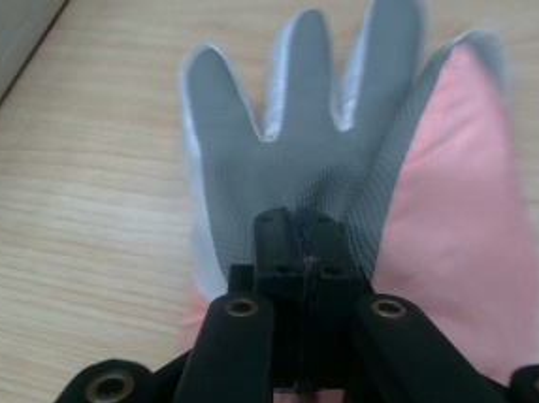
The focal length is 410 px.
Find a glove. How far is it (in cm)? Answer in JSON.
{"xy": [381, 151], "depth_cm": 16.3}
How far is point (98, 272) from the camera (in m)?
0.173
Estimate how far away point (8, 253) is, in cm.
18.7
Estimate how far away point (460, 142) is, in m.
0.153
